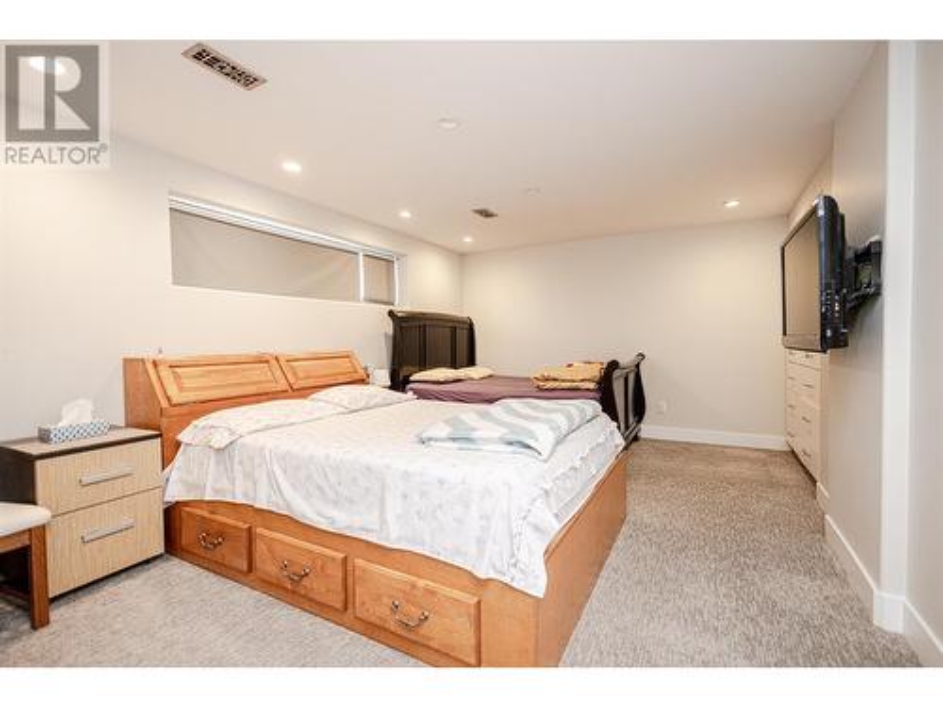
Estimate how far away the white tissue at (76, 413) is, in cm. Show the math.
Edge pixels: (59, 415), (95, 415)
True size ≈ 17.9 cm
Apparent size = 95 - 59 = 36 px
Focal length ≈ 440 px
Distance = focal length * true size / apparent size = 440 * 17.9 / 36 = 218.8 cm
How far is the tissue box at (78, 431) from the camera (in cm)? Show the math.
Edge pixels: (37, 437), (110, 425)
True size ≈ 35.9 cm
Apparent size = sqrt((110 - 37)^2 + (437 - 425)^2) = 74 px
Distance = focal length * true size / apparent size = 440 * 35.9 / 74 = 213.5 cm
